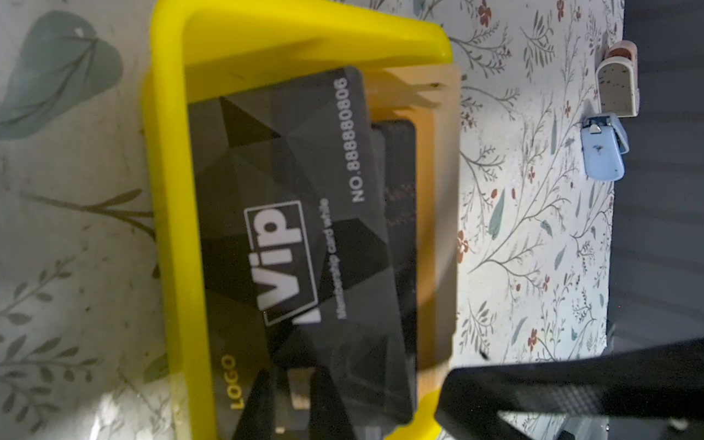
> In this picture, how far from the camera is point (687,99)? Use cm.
48.2 centimeters.
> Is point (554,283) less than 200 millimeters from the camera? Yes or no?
No
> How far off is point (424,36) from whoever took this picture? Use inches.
Its depth is about 4.2 inches.
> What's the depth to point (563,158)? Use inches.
The depth is 13.9 inches.
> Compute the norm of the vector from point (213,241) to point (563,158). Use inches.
Estimated: 13.5 inches.
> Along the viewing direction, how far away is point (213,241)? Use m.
Roughly 0.092 meters from the viewpoint.
